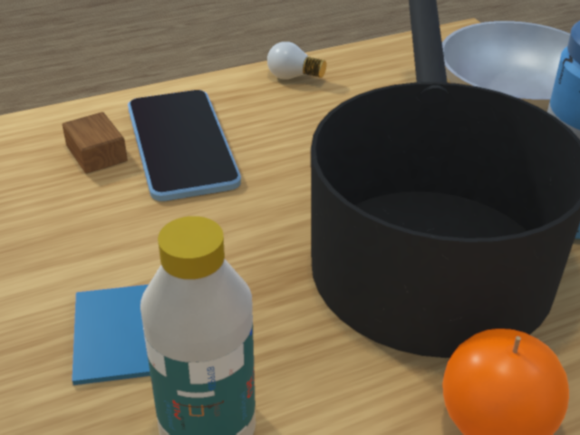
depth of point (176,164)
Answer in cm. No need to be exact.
64
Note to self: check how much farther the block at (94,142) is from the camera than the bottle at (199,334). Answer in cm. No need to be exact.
26
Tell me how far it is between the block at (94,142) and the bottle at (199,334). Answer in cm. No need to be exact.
30
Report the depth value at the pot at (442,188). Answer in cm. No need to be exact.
62
